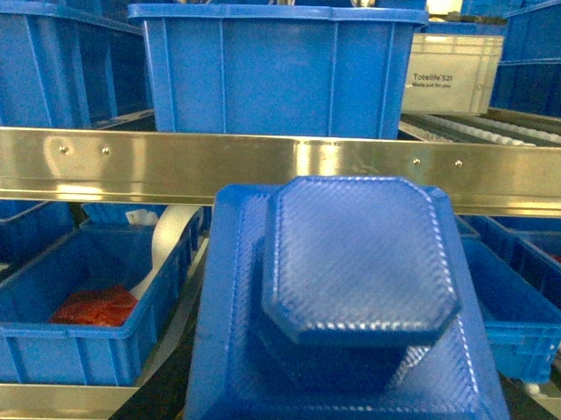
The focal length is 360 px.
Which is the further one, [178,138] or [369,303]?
[178,138]

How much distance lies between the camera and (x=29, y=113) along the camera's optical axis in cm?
45.8

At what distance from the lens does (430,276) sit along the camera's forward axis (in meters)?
0.061

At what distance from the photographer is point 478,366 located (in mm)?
62

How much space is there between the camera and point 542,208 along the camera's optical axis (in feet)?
1.566

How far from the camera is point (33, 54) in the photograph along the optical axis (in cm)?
42.4

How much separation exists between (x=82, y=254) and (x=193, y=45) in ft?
2.957

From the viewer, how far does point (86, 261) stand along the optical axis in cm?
111.1

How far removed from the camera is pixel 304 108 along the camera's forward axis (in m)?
0.444

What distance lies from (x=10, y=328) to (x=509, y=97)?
1532 mm

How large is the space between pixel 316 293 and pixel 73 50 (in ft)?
1.755

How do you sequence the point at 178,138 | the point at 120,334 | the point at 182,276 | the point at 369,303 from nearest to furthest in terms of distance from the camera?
1. the point at 369,303
2. the point at 178,138
3. the point at 120,334
4. the point at 182,276

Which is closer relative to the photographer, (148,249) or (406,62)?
(406,62)

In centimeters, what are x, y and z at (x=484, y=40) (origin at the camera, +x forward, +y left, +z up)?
(99.8, -57.0, 47.7)

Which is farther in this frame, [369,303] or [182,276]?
[182,276]

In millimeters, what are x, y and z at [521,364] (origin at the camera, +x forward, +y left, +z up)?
(774, -537, -346)

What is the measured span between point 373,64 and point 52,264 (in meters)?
0.944

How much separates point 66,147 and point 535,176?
0.590 metres

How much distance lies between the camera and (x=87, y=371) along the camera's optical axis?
2.292 feet

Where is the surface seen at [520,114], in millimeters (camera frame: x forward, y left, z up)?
(990, -672, 268)

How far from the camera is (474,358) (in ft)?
0.206

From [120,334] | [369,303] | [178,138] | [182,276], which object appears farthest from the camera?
[182,276]

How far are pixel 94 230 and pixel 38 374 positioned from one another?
48.1cm
